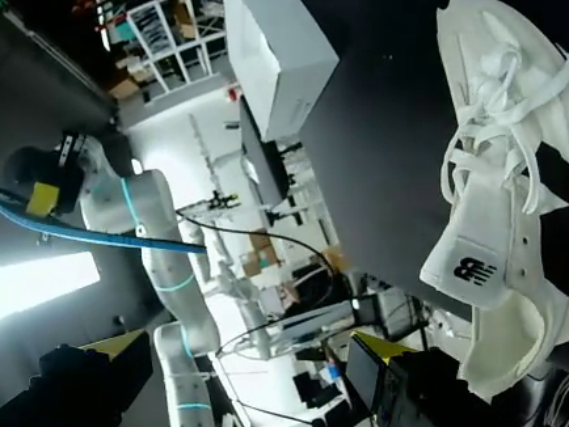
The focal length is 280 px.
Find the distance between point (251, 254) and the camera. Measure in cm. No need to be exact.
449 centimetres

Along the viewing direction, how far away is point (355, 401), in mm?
1670 millimetres

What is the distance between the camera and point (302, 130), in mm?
729 millimetres

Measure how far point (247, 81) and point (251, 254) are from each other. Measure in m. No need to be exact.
4.00 metres

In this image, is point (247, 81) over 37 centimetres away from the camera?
Yes

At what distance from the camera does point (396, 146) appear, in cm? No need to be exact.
36 centimetres

